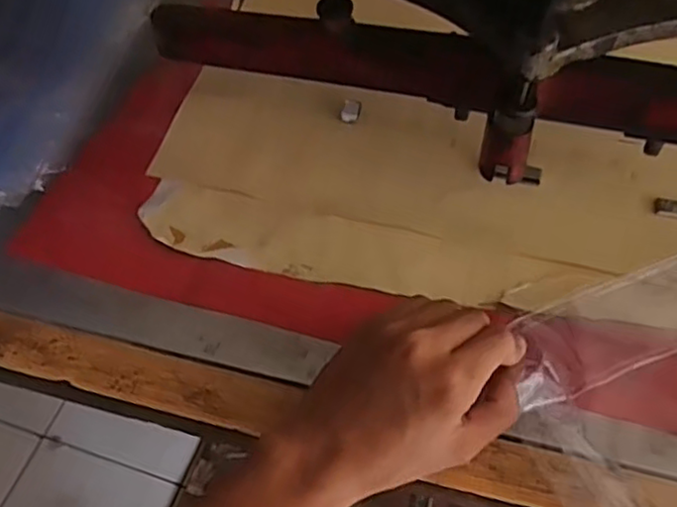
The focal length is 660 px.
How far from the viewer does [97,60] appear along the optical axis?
0.45 meters

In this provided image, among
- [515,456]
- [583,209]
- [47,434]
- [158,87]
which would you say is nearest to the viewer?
[515,456]

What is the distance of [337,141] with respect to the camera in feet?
1.64

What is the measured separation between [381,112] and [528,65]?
19.8 centimetres

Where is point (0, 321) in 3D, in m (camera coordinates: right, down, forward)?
(-0.214, 0.043, 0.421)

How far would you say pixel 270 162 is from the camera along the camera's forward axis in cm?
48.8

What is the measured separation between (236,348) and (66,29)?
24.4 centimetres

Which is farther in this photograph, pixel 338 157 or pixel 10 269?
pixel 338 157

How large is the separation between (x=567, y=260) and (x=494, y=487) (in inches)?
6.10

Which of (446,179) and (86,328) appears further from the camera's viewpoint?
(446,179)

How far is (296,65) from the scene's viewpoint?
43.6 centimetres

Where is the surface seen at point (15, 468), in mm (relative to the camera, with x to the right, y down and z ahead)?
(-596, 397, 1225)

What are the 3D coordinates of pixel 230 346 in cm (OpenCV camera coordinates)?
(-6.5, 5.6, 40.0)

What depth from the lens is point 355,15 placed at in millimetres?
427

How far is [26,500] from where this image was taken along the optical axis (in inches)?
47.23

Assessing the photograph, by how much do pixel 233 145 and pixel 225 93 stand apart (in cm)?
5.7

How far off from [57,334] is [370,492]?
0.710 ft

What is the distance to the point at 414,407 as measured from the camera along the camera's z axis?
0.31 meters

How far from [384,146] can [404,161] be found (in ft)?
0.07

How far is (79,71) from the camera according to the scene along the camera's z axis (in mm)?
433

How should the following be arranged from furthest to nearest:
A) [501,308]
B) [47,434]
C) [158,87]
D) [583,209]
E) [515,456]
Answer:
[47,434], [158,87], [583,209], [501,308], [515,456]

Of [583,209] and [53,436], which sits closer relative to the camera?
[583,209]

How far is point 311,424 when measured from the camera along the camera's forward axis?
12.98 inches
